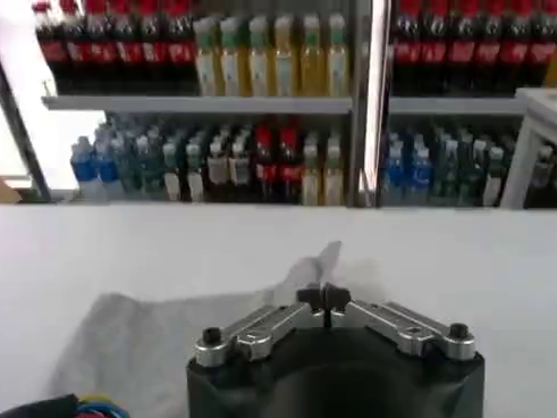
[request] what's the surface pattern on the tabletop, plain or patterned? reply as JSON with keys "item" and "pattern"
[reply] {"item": "tabletop", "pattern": "plain"}
[request] Guess how far the surface at (490, 68) is from the lens. Answer in centimetres.
[reply] about 96.2 centimeters
[request] Where along the depth axis is the surface at (38, 264), counting from the camera (centimetres)?
[reply] about 30.2 centimeters
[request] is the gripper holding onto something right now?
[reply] Yes, its tips are pinching a bit of grey cloth.
[request] Which sits further from the lens, the grey cloth at (161, 324) or the surface at (339, 187)?
[reply] the surface at (339, 187)
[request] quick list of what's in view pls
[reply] drink bottles, shelves, white table, grey cloth, gripper, coloured wires
